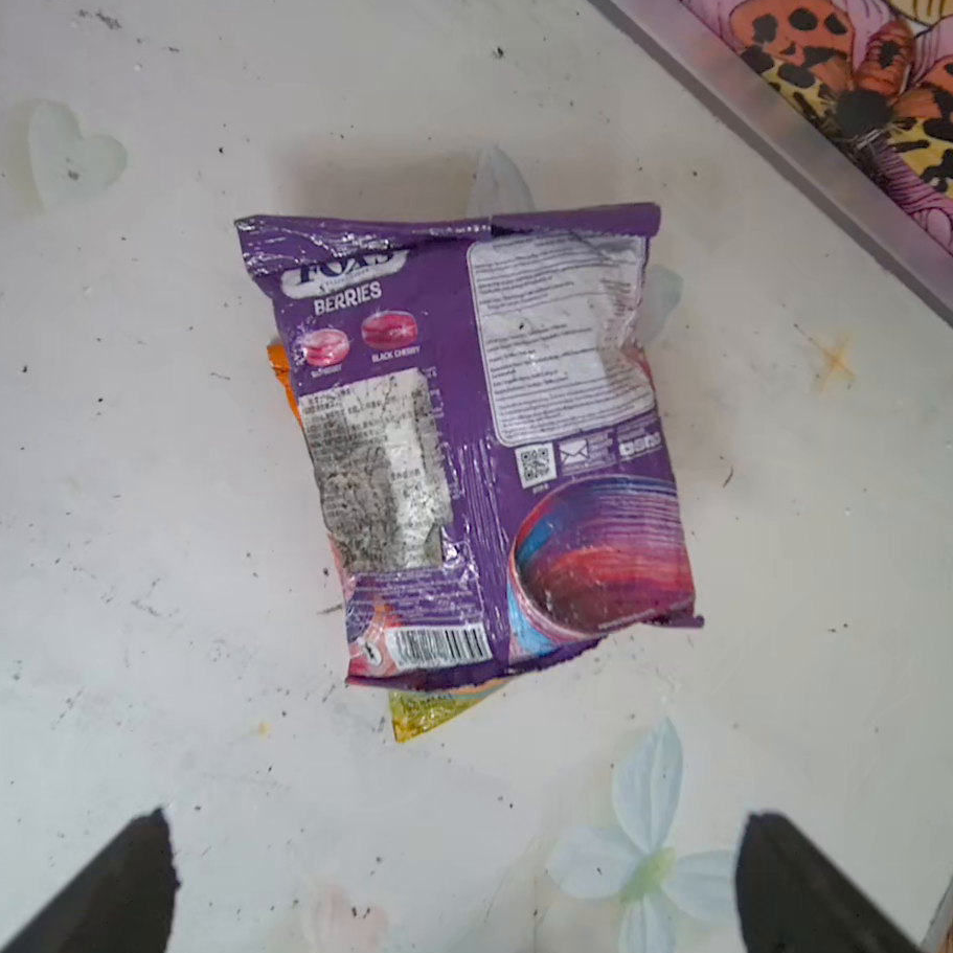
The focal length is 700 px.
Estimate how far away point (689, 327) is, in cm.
31.5
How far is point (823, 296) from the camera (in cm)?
33.2
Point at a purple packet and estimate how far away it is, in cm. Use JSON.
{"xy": [472, 440], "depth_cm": 21.7}
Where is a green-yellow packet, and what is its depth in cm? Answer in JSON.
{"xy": [427, 716], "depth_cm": 27.5}
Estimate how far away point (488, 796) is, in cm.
29.9
